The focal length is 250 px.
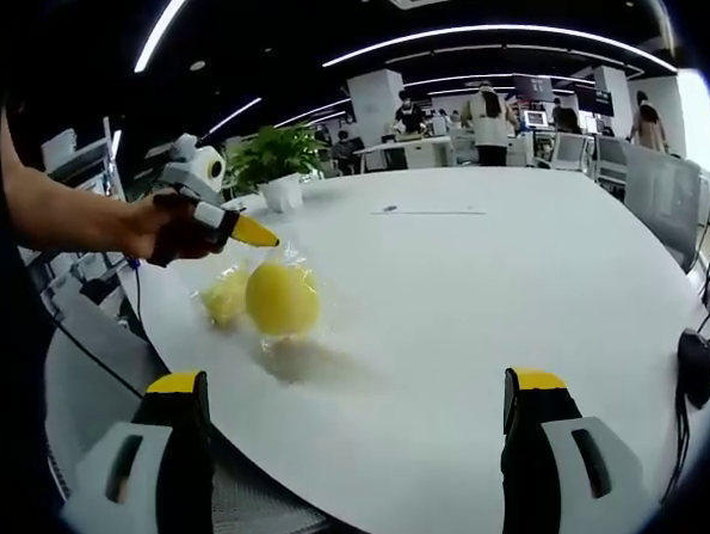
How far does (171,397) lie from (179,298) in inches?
20.39

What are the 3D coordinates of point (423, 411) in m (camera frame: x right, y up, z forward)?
(0.055, -0.118, 0.176)

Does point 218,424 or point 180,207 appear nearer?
point 218,424

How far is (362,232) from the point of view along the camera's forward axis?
0.58 metres

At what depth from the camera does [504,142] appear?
6.786 ft

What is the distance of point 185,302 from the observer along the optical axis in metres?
0.44

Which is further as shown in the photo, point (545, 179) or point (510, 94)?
point (510, 94)

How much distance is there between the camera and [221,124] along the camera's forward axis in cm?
478.3

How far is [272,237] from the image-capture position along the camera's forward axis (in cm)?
26.2

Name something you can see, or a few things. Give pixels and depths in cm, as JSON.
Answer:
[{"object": "table", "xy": [474, 304], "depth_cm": 27.9}, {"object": "potted plant", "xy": [269, 160], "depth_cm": 75.0}]

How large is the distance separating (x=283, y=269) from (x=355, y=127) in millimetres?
5693

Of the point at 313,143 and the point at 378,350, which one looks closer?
the point at 378,350

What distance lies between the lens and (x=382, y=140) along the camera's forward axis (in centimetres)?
469.4

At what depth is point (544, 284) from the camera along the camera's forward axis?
0.27 metres

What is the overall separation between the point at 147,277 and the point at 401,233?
34.59 inches

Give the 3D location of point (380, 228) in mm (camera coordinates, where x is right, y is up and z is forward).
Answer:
(58, 88, 575)

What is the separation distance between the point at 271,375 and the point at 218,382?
7.0 centimetres

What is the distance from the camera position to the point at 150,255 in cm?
23.6
